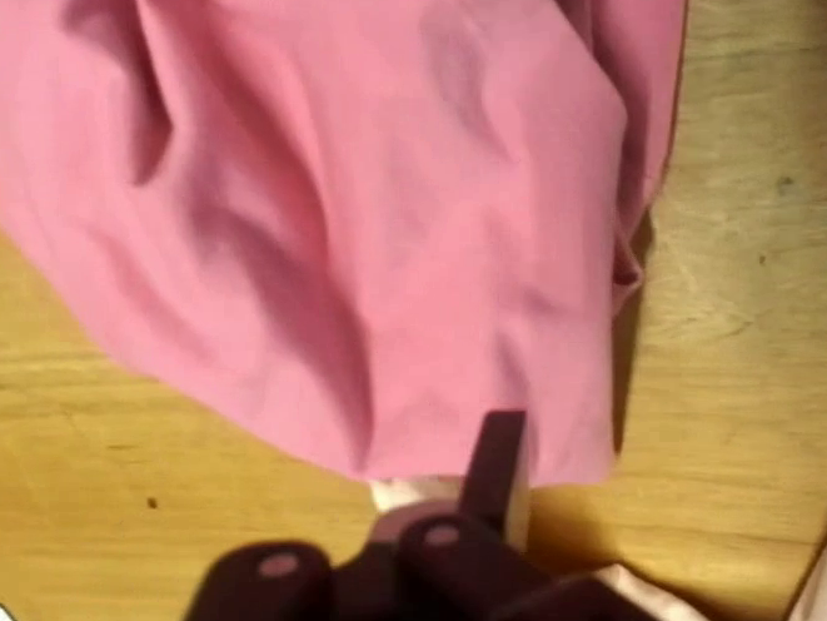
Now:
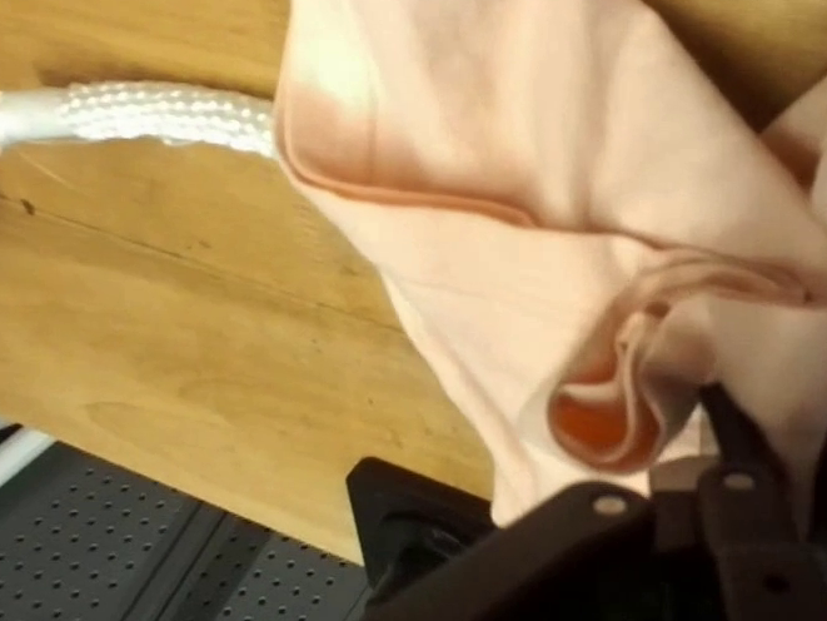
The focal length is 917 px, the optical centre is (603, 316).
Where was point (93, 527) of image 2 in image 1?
out of view
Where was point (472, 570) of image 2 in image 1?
on the gripper
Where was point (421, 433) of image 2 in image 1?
out of view
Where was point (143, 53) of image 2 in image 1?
out of view
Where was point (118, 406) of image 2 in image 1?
out of view
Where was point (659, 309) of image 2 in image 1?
out of view
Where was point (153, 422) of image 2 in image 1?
out of view
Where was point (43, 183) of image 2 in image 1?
out of view
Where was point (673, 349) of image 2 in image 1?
out of view
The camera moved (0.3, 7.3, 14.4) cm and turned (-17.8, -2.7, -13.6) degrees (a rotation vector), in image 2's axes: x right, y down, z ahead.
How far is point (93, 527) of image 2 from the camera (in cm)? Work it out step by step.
In image 1: out of view, so can't triangulate
Depth by eye: about 102.1 cm
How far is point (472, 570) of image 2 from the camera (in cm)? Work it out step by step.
In image 1: it moves with the camera, so can't triangulate
Depth by eye: about 10.7 cm
